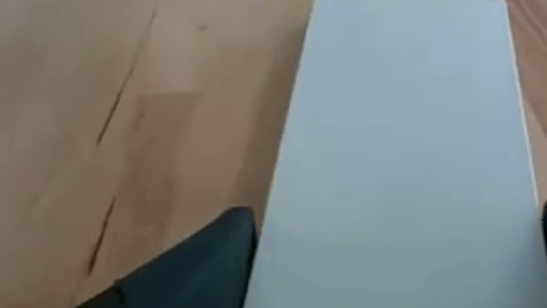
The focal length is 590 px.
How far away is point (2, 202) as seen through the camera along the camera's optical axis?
0.135m

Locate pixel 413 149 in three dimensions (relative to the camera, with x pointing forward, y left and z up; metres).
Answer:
(0.109, -0.027, 0.001)

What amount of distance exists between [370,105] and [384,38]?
21 millimetres

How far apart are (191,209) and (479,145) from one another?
0.061 m

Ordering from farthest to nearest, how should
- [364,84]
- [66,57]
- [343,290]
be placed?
[66,57], [364,84], [343,290]

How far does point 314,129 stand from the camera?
116 millimetres

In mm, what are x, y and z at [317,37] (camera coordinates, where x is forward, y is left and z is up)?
(134, -11, 27)

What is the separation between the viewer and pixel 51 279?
12.2 cm

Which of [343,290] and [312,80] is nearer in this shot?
[343,290]

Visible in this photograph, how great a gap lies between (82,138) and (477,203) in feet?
0.301

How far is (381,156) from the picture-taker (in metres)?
0.109

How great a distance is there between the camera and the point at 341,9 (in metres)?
0.139

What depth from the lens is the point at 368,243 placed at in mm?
96

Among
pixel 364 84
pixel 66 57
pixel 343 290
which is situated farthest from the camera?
pixel 66 57

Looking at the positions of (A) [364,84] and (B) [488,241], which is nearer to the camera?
(B) [488,241]

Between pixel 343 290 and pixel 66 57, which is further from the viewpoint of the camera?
pixel 66 57

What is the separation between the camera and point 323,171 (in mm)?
108

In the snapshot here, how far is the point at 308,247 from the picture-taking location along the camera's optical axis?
0.319 feet

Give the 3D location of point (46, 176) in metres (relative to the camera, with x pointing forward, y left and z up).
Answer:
(0.138, 0.049, -0.005)

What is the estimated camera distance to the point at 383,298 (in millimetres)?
90

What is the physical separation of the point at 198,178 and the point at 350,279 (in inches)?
2.02

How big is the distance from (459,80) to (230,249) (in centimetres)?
6.2
